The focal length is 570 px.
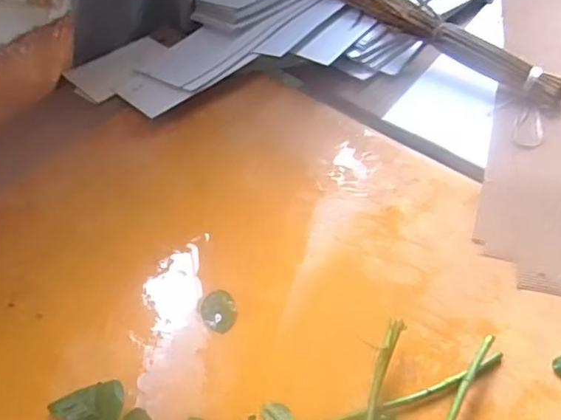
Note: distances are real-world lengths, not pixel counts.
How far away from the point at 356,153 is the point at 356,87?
0.444 feet

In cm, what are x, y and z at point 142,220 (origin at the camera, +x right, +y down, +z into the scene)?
(-18.7, 1.7, 77.4)

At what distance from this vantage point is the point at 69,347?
642 millimetres

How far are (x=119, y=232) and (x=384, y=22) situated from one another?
573 mm

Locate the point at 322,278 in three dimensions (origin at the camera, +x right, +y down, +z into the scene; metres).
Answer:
(0.056, 0.093, 0.745)

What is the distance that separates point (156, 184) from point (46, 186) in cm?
14.6

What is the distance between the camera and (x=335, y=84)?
3.061ft

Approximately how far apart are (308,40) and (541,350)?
586mm

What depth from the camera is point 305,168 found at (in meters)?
0.86

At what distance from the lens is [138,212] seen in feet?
2.56

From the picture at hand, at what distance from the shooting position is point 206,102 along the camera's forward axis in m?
0.89

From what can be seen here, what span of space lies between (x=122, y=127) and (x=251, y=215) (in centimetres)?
24.1

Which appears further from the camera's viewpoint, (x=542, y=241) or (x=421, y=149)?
(x=421, y=149)

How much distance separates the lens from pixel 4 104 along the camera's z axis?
33.55 inches

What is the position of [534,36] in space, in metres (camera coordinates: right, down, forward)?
(0.468, -0.314, 1.062)

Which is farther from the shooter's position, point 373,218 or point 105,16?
point 105,16

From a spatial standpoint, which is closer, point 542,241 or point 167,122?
point 542,241

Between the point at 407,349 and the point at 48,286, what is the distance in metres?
0.44

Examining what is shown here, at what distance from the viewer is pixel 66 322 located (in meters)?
0.66

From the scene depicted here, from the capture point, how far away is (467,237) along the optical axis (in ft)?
2.55

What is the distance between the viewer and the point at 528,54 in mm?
1021
